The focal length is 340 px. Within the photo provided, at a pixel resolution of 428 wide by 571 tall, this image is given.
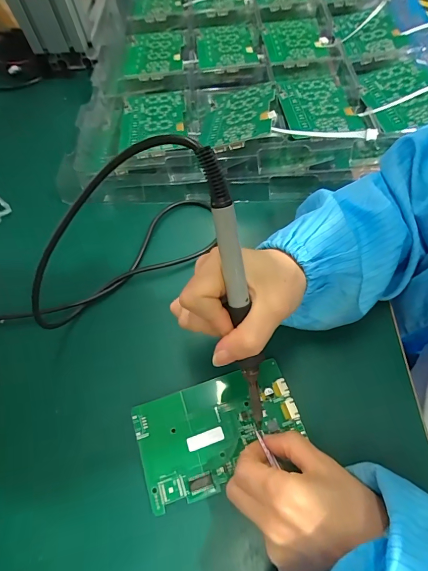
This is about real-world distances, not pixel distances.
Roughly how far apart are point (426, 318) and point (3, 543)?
0.375 metres

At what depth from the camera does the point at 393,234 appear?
10.95 inches

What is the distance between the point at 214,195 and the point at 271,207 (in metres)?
0.231

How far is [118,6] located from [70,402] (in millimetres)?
650

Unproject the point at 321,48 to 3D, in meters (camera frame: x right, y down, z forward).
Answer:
(0.149, -0.328, 0.471)

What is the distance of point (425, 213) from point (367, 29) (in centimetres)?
35.9

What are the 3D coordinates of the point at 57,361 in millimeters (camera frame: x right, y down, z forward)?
(-148, 72, 321)

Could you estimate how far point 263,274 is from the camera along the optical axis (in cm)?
22.3

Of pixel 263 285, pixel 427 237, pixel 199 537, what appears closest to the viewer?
pixel 263 285

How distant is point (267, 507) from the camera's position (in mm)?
211

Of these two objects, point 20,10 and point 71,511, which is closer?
point 71,511

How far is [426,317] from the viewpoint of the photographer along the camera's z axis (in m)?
0.286

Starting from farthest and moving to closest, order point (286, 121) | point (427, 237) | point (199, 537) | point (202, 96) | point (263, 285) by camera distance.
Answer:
point (202, 96)
point (286, 121)
point (427, 237)
point (199, 537)
point (263, 285)

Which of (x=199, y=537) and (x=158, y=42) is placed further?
(x=158, y=42)

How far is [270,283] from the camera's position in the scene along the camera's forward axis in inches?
8.73

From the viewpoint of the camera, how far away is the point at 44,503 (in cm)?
26.4

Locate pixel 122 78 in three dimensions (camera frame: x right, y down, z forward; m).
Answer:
(-0.123, -0.278, 0.456)

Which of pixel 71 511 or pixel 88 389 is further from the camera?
pixel 88 389

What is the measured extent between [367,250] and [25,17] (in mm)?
560

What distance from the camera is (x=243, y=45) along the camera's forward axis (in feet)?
1.607

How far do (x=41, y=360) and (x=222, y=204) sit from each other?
247 millimetres

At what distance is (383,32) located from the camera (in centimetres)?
47.3

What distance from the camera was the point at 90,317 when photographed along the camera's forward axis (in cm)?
33.9
